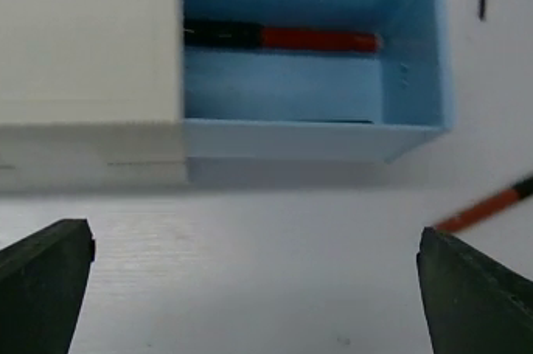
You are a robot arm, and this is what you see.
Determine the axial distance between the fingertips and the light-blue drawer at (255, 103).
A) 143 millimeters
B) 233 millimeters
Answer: A)
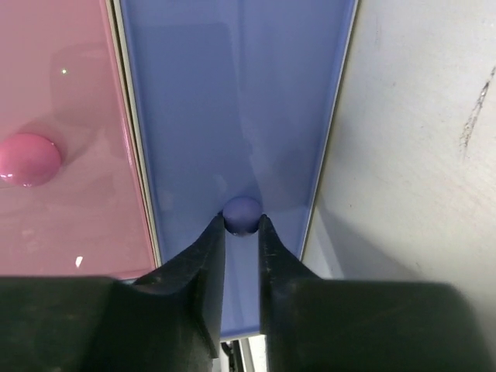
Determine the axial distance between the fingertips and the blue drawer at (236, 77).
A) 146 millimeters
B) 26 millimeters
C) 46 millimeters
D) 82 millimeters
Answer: B)
